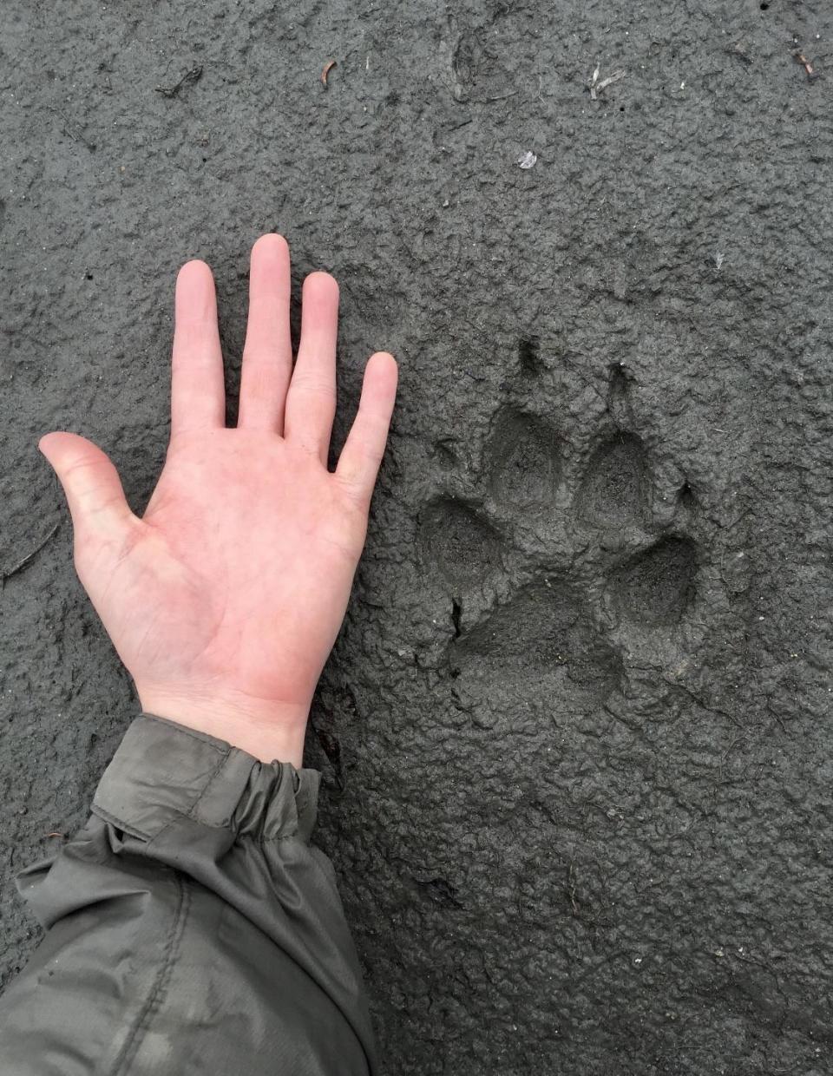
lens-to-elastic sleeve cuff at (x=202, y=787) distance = 47.9 centimetres
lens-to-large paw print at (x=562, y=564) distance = 53.0 centimetres
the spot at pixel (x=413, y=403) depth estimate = 53.9 centimetres
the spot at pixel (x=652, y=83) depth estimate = 52.4 centimetres
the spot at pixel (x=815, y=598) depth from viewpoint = 52.8 centimetres
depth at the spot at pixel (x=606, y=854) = 53.9 centimetres
